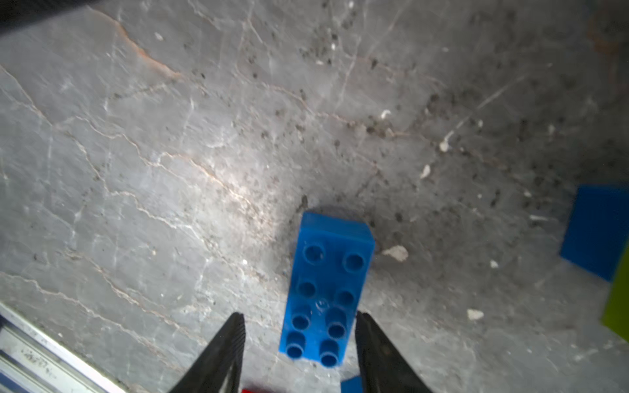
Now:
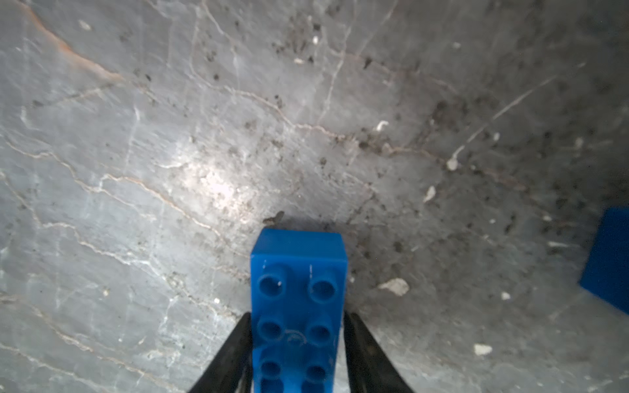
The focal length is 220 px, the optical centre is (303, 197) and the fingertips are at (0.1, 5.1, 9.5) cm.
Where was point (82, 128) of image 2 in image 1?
[149, 115]
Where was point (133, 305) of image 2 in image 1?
[175, 264]
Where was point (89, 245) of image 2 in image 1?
[145, 210]
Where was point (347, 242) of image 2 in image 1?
[355, 212]
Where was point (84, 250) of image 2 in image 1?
[140, 215]
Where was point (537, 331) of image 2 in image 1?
[524, 298]
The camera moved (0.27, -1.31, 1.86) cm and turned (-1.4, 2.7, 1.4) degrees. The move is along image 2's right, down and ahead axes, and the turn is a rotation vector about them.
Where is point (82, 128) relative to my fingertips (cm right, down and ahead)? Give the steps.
Match in image 1: (149, 115)
Lens distortion: small
Without the rotation = (149, 115) rotated by (1.4, -2.7, -1.4) degrees = (129, 110)
Parallax in x = 129 - 82 = 47 px
Pixels from centre = 129 - 303 = -174 px
Depth = (focal length · move right - pixels from centre · move ahead) / parallax = (220 · 0.27 - (-174) · 1.86) / 47 = (59.4 - (-323.64)) / 47 = 383.04 / 47 = 8.1 cm
Right of the camera ≈ -8.1 cm
Down from the camera ≈ -2.4 cm
Offset = (right, down, depth) - fingertips = (-8.1, -2.4, 8.1) - (0.1, 5.1, 9.5) = (-8.2, -7.5, -1.4) cm
Would the fingertips close on that exact spot? no
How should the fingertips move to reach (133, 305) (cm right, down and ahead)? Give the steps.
Match in image 1: (175, 264)
Lens distortion: small
Without the rotation = (175, 264) rotated by (1.4, -2.7, -1.4) degrees = (163, 263)
Parallax in y = 263 - 305 = -42 px
Pixels from centre = 263 - 197 = 66 px
Depth = (focal length · move down - pixels from centre · move ahead) / parallax = (220 · (-1.31) - 66 · 1.86) / (-42) = (-288.2 - 122.76) / (-42) = -410.96 / (-42) = 9.8 cm
Right of the camera ≈ -7.5 cm
Down from the camera ≈ 4.5 cm
Offset = (right, down, depth) - fingertips = (-7.5, 4.5, 9.8) - (0.1, 5.1, 9.5) = (-7.6, -0.6, 0.3) cm
Would the fingertips close on that exact spot? no
